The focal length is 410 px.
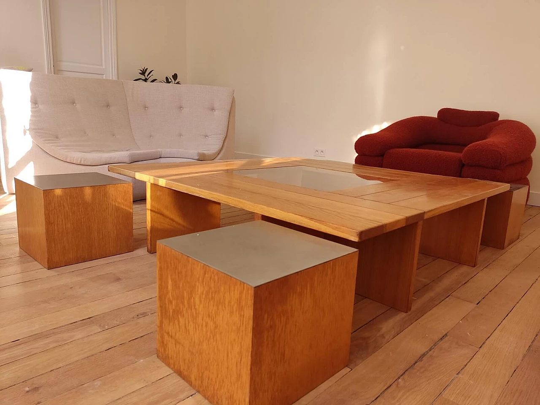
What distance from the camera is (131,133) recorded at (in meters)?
3.26

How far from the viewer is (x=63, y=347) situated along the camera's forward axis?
1.09 m

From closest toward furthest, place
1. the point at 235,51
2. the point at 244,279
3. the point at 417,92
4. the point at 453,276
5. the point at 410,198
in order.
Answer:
1. the point at 244,279
2. the point at 410,198
3. the point at 453,276
4. the point at 417,92
5. the point at 235,51

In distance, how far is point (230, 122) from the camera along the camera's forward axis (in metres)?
3.45

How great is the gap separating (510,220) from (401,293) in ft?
3.59

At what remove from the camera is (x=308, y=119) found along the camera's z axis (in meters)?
4.52

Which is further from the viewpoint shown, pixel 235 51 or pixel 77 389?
pixel 235 51

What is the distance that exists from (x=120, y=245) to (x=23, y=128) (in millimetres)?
1507

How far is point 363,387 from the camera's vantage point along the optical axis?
3.20ft

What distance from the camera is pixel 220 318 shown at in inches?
33.9

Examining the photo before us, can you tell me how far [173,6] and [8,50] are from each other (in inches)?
88.2

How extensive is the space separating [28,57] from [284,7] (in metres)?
2.87

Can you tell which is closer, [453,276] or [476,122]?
[453,276]

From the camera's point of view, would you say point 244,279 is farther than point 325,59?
No

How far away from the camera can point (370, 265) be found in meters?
1.47

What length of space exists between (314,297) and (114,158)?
2156mm

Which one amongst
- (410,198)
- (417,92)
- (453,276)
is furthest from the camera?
(417,92)

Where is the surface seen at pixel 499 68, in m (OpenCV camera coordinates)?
(1.82, -1.06, 3.27)

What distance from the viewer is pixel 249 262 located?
875mm

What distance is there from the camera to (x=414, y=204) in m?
1.28

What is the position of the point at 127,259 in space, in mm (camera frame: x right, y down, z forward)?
(-612, 244, 1767)

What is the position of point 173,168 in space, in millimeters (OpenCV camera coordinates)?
(-440, -154, 1868)

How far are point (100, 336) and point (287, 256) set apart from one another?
62 centimetres
